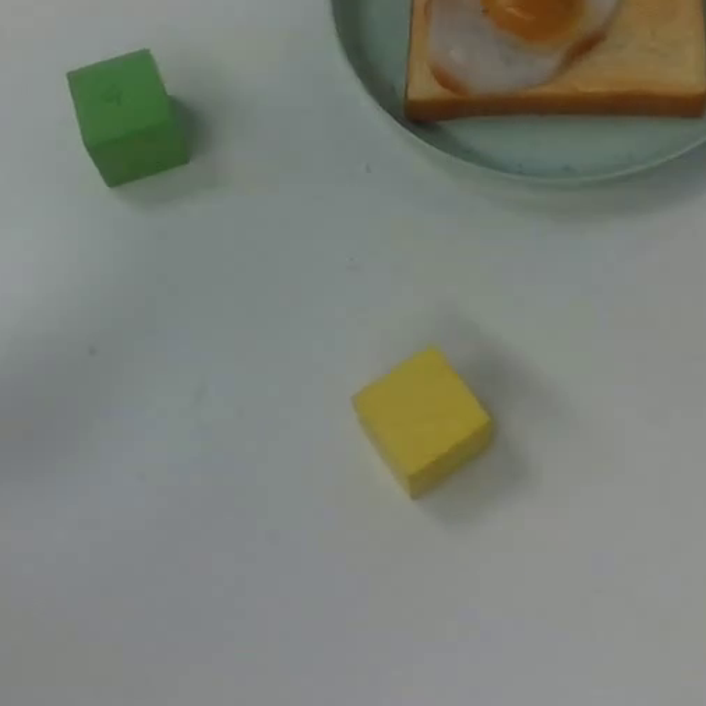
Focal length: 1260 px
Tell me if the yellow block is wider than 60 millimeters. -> No
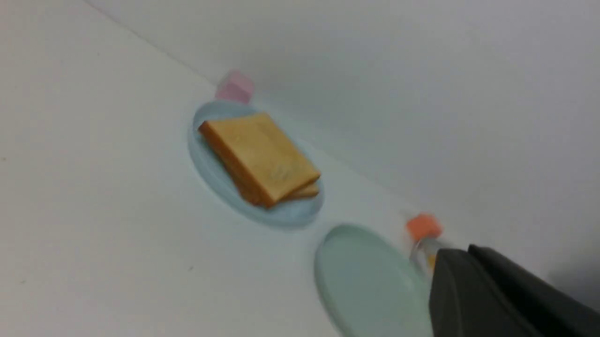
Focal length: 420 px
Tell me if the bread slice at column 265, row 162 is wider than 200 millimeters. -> No
